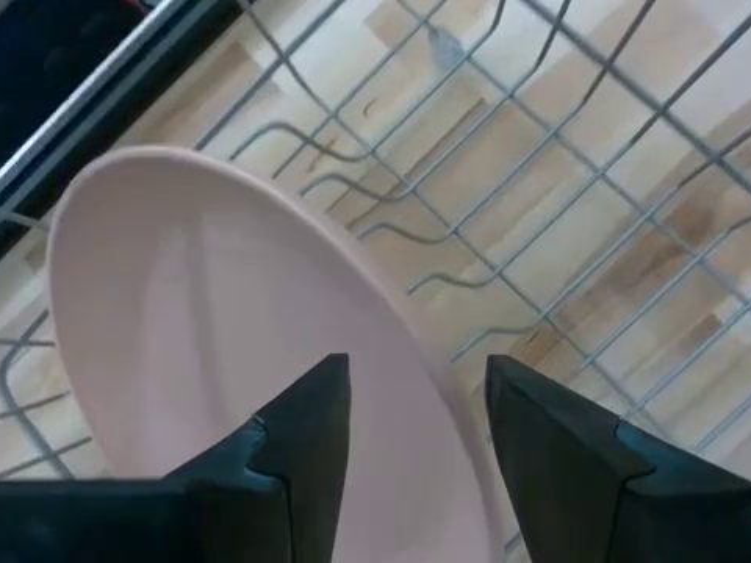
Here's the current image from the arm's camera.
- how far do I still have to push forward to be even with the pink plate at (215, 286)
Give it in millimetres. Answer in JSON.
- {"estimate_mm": 74}
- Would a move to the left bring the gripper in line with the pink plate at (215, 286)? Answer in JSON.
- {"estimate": true}
